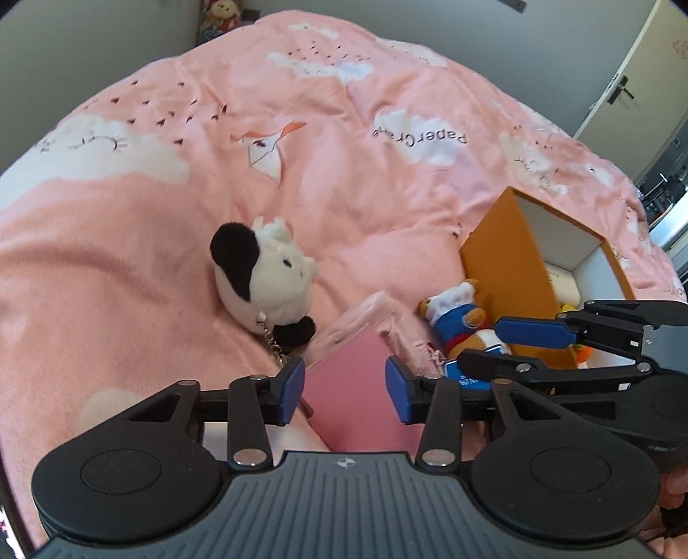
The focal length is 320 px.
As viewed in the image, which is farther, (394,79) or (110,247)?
(394,79)

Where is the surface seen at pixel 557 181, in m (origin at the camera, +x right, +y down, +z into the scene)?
(0.532, -0.264, 0.649)

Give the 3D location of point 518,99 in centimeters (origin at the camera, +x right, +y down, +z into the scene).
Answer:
(112.0, -120.7, 159.7)

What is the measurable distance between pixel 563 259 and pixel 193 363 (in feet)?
1.607

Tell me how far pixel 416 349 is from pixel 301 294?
0.105 meters

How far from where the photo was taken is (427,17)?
1.338 meters

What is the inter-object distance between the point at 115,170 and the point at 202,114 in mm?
224

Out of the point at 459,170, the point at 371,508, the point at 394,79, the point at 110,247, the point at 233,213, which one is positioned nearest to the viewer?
the point at 371,508

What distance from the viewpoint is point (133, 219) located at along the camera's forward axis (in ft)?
0.543

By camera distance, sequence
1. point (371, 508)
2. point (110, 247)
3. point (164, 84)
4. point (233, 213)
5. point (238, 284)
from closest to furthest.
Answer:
point (371, 508) → point (110, 247) → point (238, 284) → point (233, 213) → point (164, 84)

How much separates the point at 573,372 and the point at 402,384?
0.083m

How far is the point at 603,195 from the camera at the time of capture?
747 millimetres

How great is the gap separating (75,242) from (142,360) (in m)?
0.076

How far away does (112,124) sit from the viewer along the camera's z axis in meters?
0.234

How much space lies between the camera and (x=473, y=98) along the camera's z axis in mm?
556

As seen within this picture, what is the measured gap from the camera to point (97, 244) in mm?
139

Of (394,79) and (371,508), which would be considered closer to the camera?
(371,508)

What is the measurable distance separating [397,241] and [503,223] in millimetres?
122

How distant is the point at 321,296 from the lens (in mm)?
304

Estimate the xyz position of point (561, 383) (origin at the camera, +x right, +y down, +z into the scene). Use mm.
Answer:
(96, 43, 114)

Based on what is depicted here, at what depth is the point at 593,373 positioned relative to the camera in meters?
0.108

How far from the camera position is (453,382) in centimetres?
10.0

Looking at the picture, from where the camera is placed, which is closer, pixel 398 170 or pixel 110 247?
pixel 110 247
